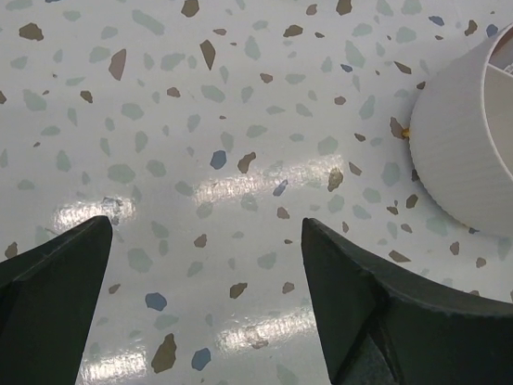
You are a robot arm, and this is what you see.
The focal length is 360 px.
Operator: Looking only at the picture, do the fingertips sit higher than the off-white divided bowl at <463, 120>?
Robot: No
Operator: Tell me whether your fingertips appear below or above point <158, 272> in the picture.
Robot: Above
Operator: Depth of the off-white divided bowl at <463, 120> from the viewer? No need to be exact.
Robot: 224 mm
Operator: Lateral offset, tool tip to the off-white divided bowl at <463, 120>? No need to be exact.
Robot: Right by 158 mm
